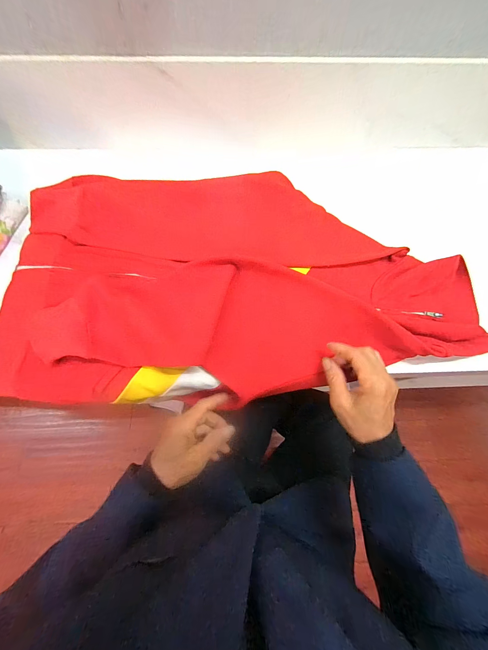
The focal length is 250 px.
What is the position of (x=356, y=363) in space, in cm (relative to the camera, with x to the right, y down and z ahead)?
(13.4, 4.7, 30.4)

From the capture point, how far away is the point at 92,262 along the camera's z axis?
15.23 inches

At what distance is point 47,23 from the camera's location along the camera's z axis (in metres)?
0.34

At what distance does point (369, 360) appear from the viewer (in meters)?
0.31

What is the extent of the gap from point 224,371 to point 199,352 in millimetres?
46

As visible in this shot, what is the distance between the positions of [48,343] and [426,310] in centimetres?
56.8

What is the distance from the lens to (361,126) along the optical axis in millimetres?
536

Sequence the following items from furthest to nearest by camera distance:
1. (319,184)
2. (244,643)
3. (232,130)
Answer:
1. (319,184)
2. (232,130)
3. (244,643)

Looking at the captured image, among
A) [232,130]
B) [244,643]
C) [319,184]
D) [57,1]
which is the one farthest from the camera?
[319,184]

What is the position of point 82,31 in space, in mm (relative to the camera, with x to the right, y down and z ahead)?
(-245, -441, 348)

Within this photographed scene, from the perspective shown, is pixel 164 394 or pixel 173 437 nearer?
pixel 173 437

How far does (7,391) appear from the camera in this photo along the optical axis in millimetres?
323

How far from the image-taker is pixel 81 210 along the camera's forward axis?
0.41m

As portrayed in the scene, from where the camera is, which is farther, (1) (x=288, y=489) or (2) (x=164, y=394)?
(1) (x=288, y=489)

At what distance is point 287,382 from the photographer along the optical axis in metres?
0.36

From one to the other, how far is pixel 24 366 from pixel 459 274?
66.7 centimetres

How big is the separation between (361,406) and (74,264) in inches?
18.10

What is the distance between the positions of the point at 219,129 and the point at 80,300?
480mm

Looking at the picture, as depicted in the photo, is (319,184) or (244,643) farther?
(319,184)

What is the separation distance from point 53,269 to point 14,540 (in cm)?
101.7

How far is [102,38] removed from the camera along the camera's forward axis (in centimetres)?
35.3

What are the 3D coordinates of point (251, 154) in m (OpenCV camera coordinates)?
(0.015, -0.414, 0.586)

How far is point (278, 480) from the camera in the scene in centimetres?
43.3
